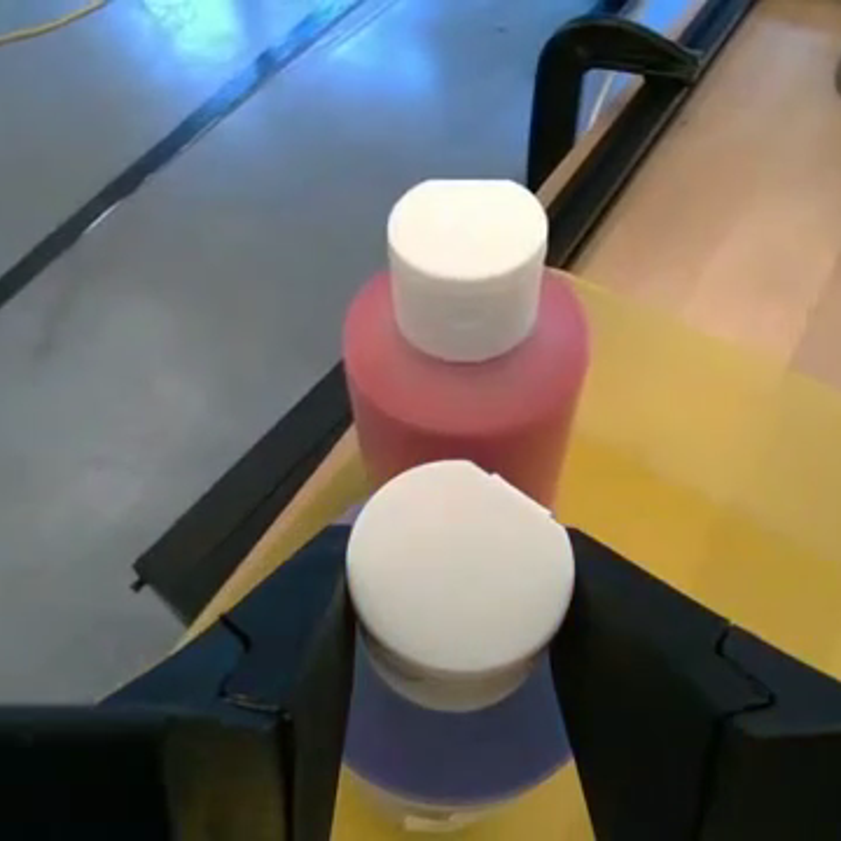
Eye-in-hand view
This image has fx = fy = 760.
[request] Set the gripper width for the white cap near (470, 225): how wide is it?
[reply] 0.025 m
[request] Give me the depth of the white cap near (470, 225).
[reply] 0.127 m
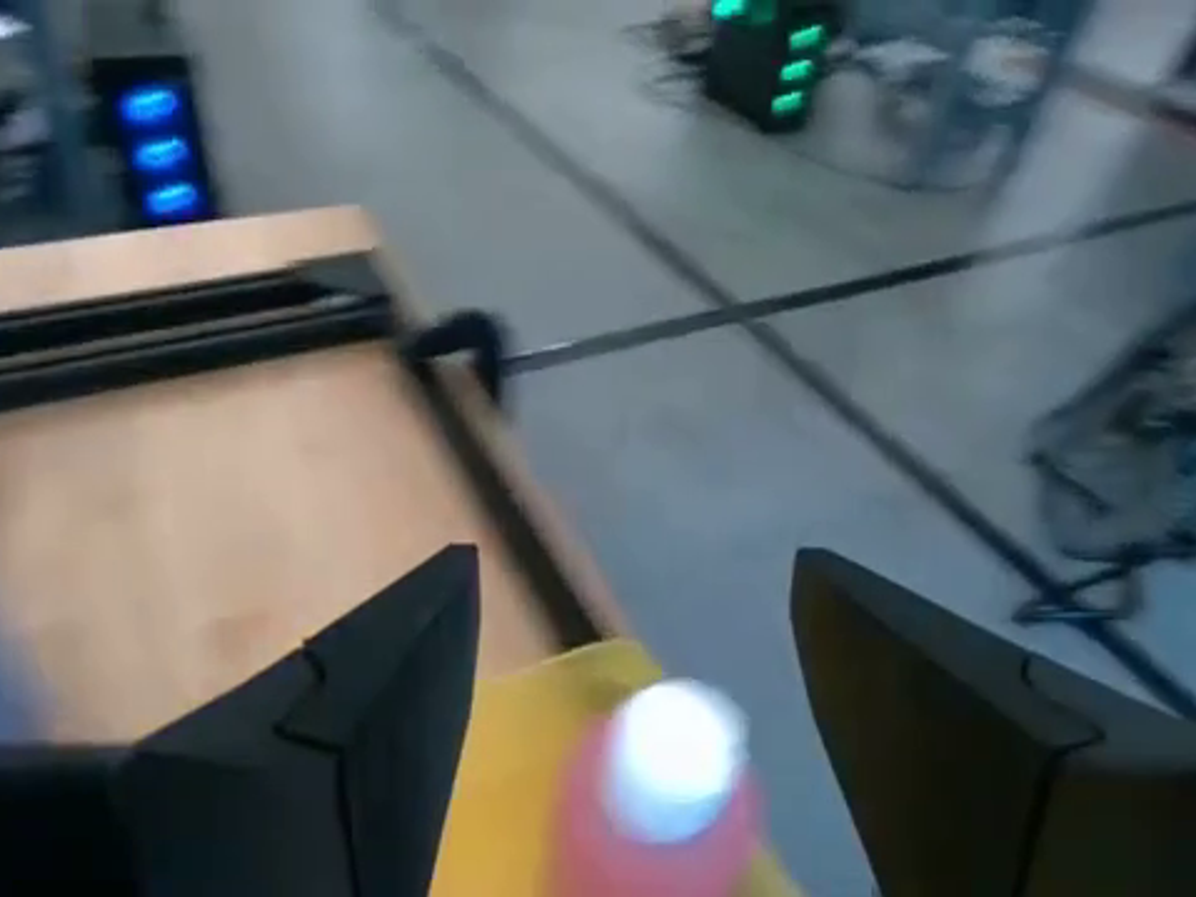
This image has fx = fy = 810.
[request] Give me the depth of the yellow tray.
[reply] 0.304 m
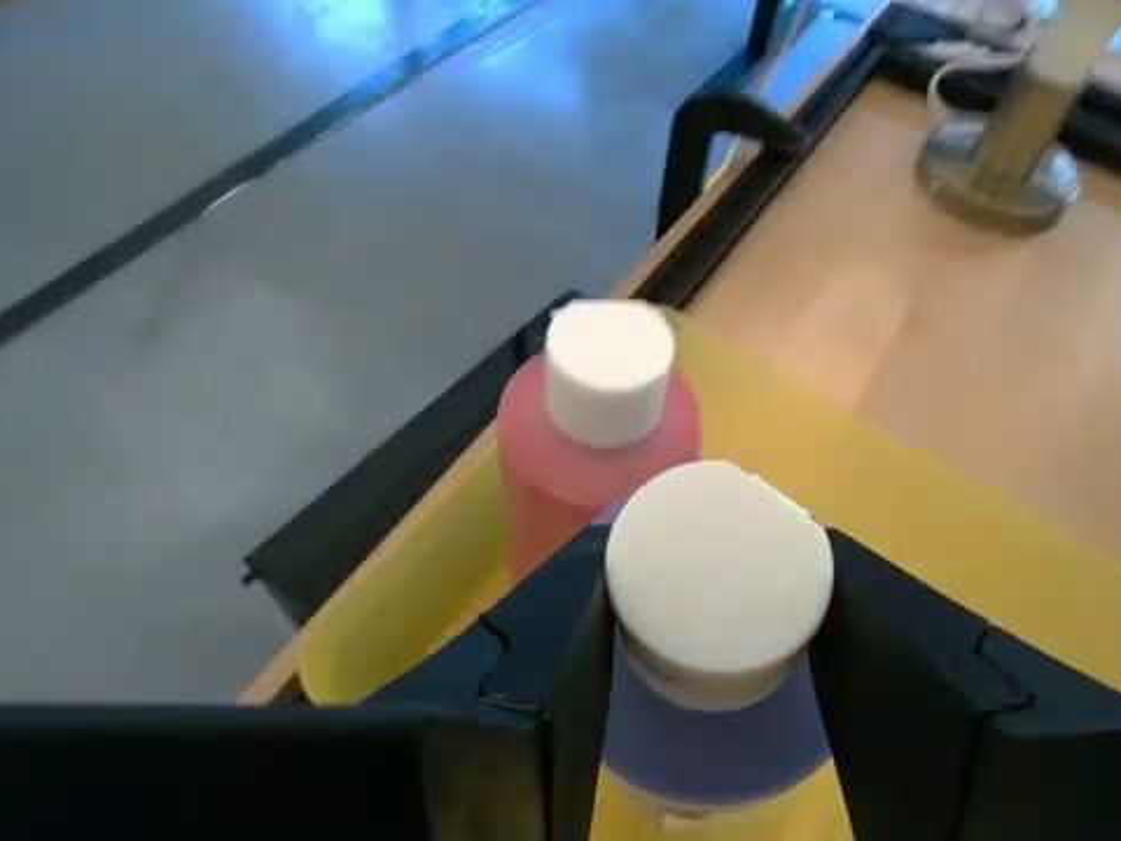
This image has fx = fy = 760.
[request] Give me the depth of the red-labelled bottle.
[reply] 0.160 m
